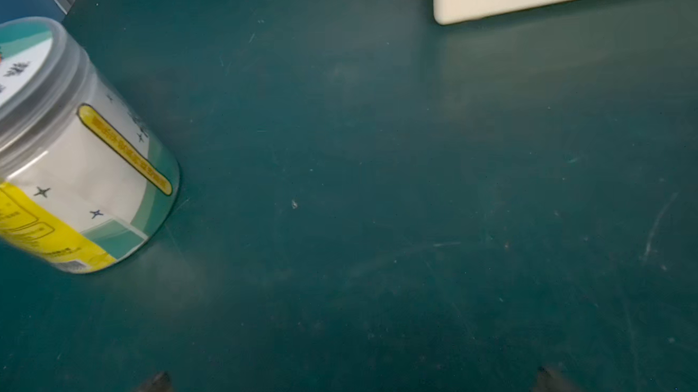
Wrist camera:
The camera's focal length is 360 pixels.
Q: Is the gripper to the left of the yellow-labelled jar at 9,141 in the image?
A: Nope.
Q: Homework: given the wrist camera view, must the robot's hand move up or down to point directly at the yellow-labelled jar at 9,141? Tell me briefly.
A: Up, as the camera sees it.
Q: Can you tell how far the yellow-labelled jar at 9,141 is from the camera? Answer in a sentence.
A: The depth is 5.1 inches.
